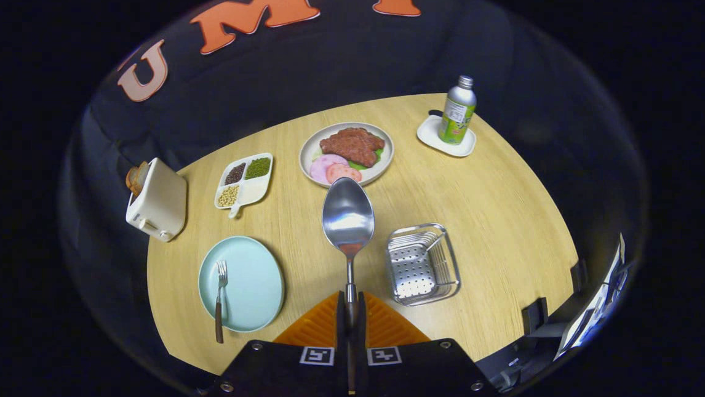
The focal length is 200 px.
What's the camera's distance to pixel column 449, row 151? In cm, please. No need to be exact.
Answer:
39
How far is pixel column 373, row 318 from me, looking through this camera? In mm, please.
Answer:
99
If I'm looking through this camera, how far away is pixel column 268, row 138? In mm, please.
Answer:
541
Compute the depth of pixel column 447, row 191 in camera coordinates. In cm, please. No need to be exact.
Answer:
35
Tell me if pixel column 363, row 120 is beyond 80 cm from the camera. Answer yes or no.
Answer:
no
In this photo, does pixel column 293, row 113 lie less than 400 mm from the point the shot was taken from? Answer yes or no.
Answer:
no
